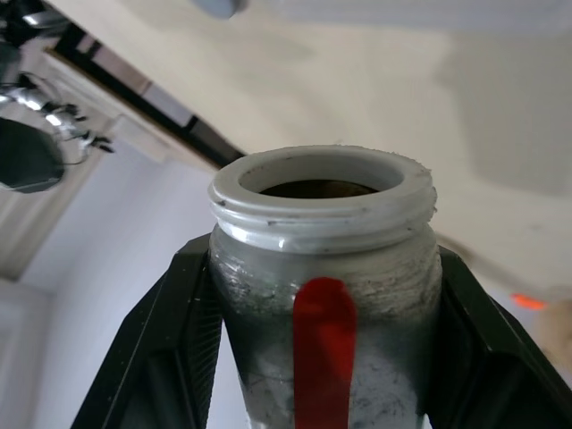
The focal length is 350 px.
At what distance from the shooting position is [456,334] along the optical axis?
0.205ft

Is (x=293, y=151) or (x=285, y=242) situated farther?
(x=293, y=151)

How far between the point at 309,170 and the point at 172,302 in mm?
39

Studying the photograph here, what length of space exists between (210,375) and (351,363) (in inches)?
1.27

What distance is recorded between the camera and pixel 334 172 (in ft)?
0.257

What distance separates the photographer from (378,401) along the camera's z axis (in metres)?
0.065

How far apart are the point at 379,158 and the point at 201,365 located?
0.054 meters

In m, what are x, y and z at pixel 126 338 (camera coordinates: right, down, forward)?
(-0.028, 0.022, 0.061)

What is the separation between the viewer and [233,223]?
63 millimetres

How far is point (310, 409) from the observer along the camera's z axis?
66mm

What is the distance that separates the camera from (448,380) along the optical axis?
2.57 inches

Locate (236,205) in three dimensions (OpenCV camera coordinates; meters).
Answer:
(-0.009, -0.001, 0.061)

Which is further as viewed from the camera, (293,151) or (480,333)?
(293,151)

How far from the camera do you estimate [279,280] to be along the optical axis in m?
0.060

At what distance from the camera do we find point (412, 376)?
2.58 inches

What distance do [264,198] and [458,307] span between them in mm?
40
